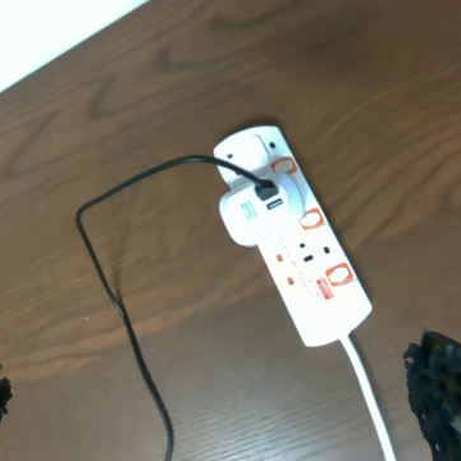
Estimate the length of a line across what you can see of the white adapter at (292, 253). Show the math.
True size ≈ 20.8 cm
Endpoints: (229, 136), (339, 339)
Apparent size = √((339 − 229)² + (339 − 136)²) = 231 px
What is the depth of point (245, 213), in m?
0.352
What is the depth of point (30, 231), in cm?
48.1
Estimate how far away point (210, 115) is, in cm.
43.4
